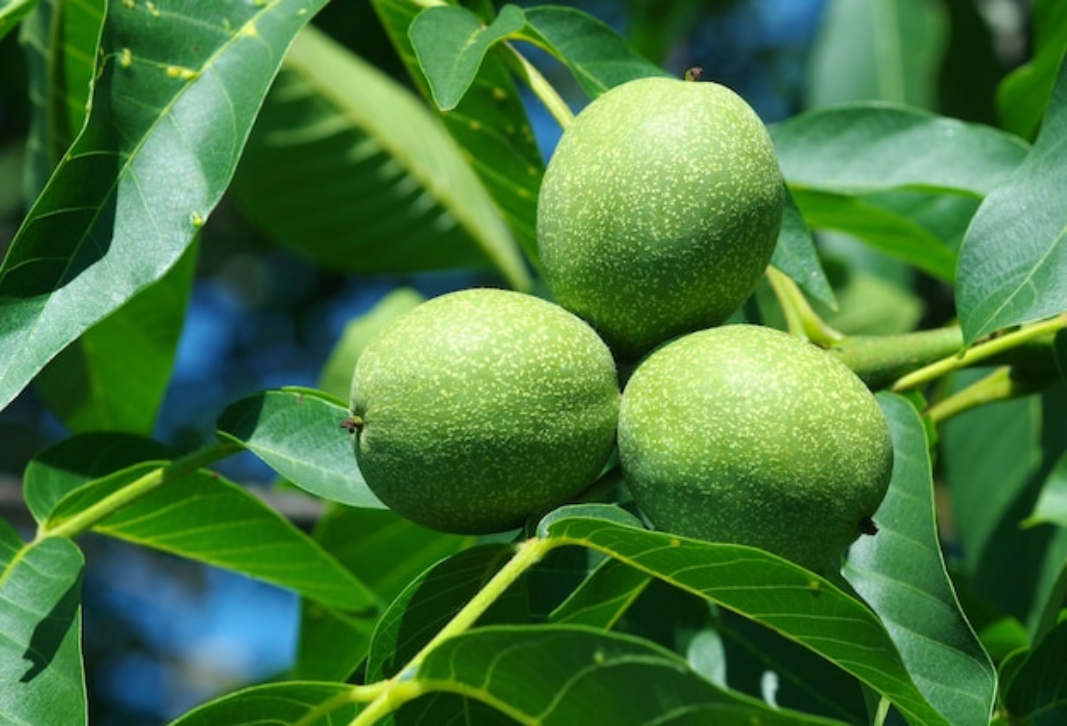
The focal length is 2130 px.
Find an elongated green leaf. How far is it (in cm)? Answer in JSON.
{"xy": [217, 530], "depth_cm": 41.7}
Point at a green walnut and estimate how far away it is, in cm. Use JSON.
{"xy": [660, 212], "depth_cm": 35.6}
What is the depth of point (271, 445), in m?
0.377
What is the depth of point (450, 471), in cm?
34.2
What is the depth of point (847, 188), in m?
0.461
